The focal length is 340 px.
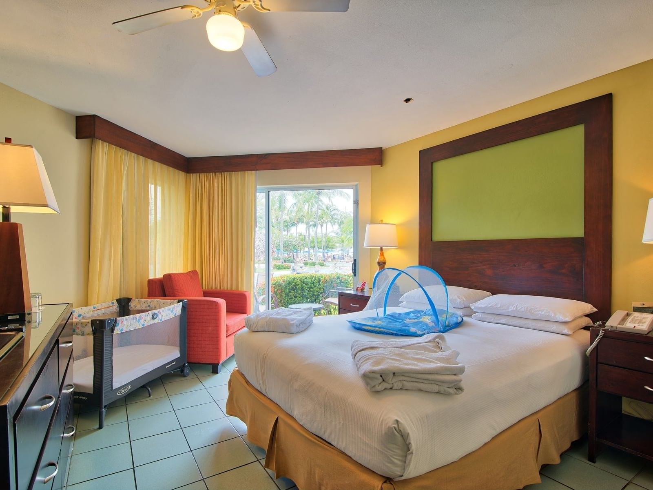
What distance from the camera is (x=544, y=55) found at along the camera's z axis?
7.18 feet

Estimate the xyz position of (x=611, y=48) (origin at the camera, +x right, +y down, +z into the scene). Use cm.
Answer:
(175, -121, 212)

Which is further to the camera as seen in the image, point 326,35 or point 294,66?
point 294,66

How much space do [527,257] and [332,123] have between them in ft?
6.96

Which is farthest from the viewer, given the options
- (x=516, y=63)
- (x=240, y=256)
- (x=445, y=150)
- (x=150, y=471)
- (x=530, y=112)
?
(x=240, y=256)

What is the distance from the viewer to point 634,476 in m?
1.84

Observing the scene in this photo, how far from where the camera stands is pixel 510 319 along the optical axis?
243 cm

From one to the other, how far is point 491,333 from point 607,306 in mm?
975

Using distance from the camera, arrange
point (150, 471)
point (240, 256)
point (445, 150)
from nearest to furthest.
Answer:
1. point (150, 471)
2. point (445, 150)
3. point (240, 256)

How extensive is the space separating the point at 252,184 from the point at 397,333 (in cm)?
311

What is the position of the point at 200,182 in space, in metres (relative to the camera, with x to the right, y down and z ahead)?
(-1.72, -0.86, 4.69)

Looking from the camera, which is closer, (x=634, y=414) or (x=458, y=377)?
(x=458, y=377)

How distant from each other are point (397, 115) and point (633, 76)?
1647 millimetres

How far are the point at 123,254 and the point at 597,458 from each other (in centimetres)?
422

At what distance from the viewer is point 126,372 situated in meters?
2.58

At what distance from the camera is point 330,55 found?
7.11 ft

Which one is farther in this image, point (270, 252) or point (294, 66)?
point (270, 252)

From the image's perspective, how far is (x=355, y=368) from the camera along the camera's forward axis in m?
1.53

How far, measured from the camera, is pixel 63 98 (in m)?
2.77

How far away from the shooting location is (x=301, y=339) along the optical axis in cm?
199

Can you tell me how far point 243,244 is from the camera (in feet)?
14.8

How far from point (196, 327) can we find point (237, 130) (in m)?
2.03

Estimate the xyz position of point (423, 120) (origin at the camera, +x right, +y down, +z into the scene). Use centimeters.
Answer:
(93, -119, 329)
